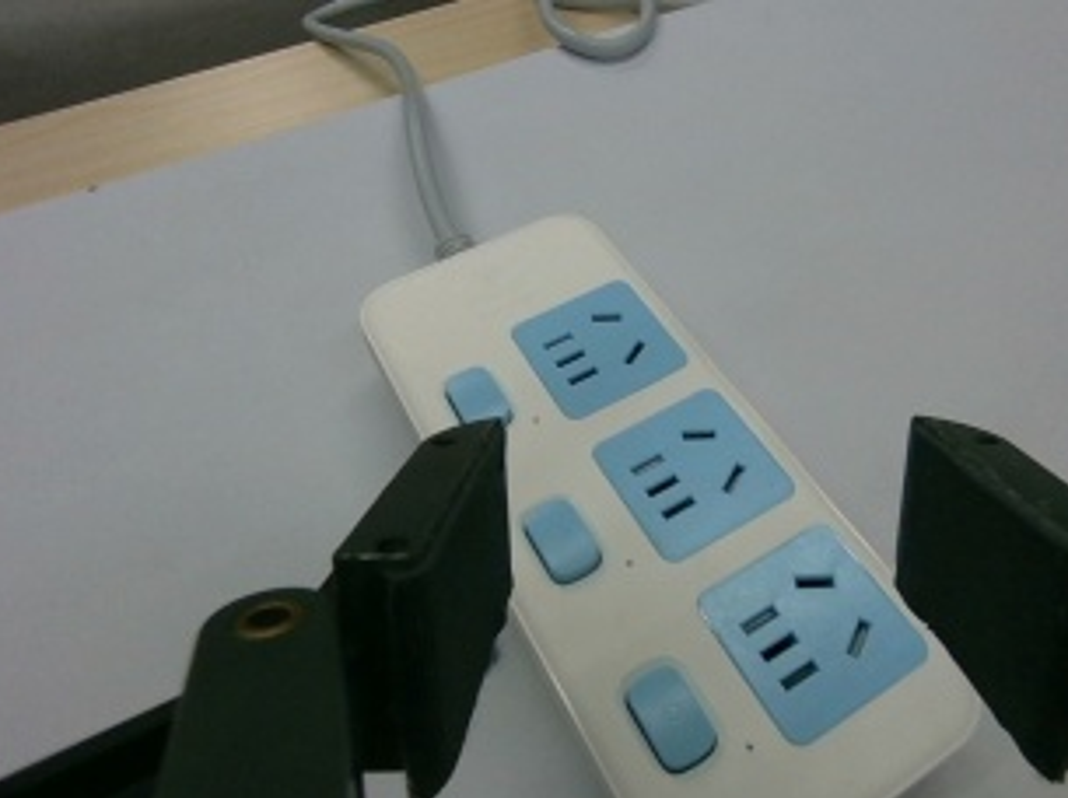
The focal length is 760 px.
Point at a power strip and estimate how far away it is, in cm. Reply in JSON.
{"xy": [765, 694], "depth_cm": 14.3}
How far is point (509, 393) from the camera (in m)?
0.18
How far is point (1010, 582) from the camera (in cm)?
8.1
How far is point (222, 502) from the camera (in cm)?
20.0
